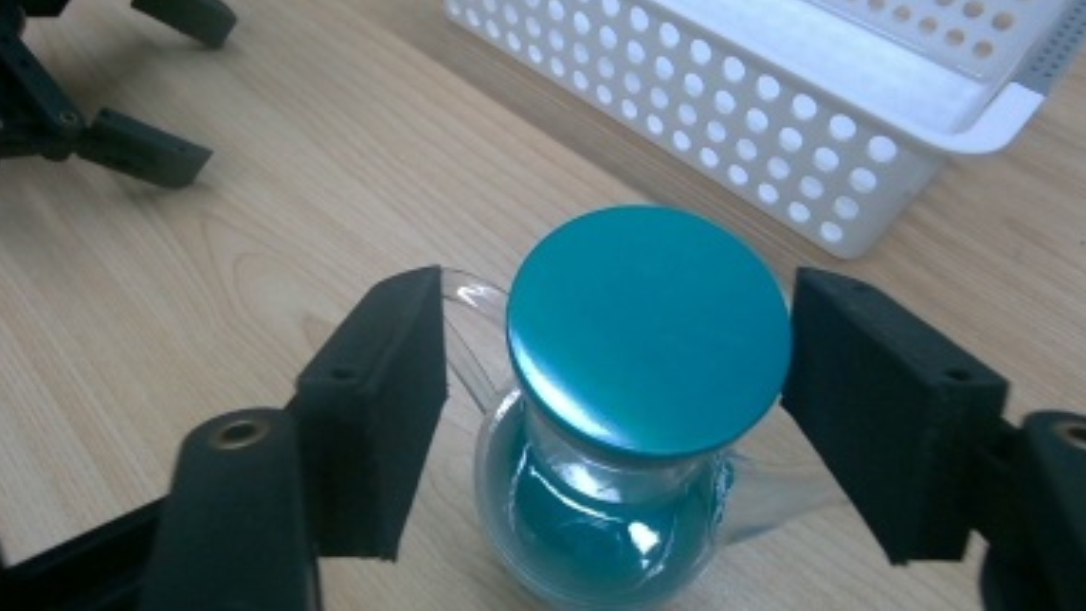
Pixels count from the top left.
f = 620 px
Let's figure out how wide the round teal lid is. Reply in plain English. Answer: Best guess: 39 mm.
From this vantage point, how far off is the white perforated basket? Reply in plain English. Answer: The depth is 315 mm.
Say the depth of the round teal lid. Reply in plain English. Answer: 94 mm.
